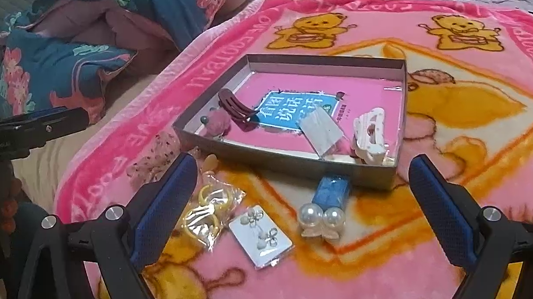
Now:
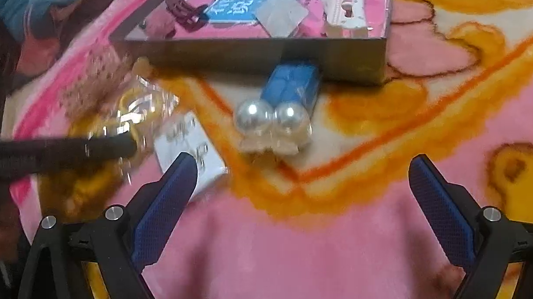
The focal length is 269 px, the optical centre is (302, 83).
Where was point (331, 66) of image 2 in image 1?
[359, 179]
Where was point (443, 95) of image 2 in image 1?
hidden
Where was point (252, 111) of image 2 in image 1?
[310, 212]
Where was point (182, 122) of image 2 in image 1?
[252, 212]
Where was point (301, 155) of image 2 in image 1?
[339, 238]
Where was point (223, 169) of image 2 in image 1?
[290, 246]
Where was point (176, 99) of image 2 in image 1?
[244, 193]
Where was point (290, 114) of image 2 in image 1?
[334, 215]
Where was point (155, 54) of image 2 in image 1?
[219, 150]
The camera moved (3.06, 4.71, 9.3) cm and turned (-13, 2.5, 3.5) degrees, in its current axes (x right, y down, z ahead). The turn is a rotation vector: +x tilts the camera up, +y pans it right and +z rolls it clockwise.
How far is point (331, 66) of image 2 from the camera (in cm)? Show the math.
Match in image 1: (359, 179)
Lens distortion: too large to triangulate
Depth ≈ 18.6 cm
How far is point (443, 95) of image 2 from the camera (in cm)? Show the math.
Match in image 1: hidden, so can't triangulate
Depth ≈ 17.2 cm
